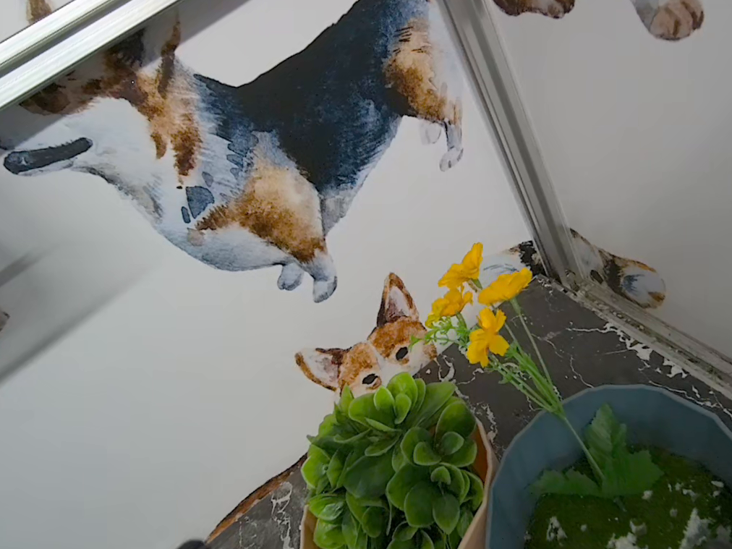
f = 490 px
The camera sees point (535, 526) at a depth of 28 centimetres.
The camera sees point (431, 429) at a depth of 29 centimetres.
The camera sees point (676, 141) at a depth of 32 centimetres.
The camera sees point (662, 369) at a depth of 38 centimetres.
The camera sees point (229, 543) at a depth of 55 centimetres.
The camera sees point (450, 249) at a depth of 56 centimetres.
